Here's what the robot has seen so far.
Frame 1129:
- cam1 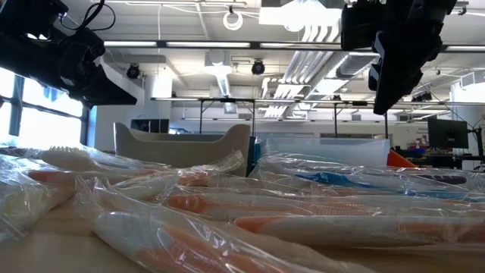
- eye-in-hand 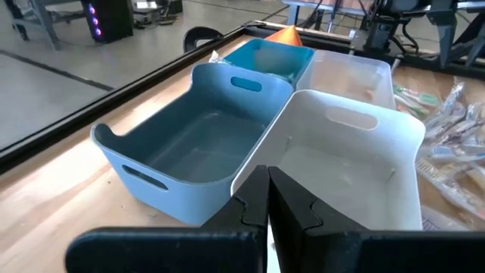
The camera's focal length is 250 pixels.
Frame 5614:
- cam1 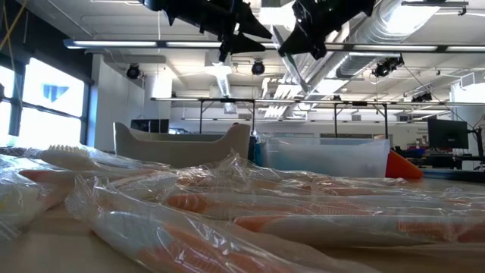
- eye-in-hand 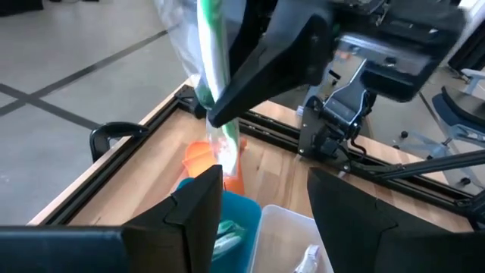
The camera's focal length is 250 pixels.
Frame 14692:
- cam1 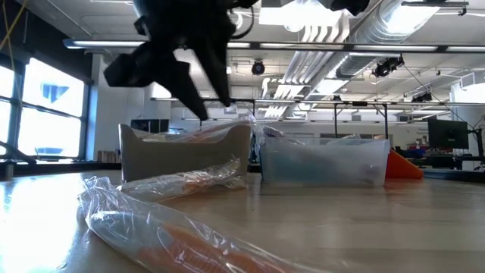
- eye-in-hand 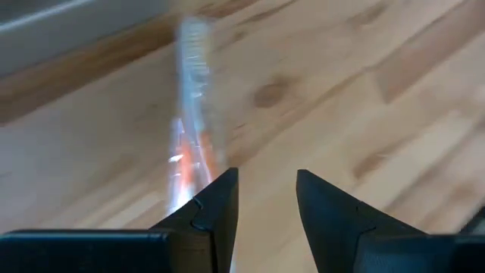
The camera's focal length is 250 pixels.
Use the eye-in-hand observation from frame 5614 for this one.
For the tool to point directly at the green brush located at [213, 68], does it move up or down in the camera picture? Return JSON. {"value": "up"}
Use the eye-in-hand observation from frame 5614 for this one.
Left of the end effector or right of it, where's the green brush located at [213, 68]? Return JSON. {"value": "left"}
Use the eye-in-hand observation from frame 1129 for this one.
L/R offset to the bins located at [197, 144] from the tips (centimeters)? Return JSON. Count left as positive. {"left_cm": 7.2}
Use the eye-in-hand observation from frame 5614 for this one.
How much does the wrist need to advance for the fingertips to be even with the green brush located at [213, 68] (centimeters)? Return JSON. {"value_cm": 3.3}
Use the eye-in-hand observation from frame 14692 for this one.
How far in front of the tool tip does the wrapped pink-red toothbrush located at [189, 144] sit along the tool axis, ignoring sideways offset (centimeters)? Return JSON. {"value_cm": 6.2}
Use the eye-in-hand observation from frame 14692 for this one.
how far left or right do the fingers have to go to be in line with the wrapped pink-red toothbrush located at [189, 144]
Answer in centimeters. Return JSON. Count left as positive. {"left_cm": 4.8}
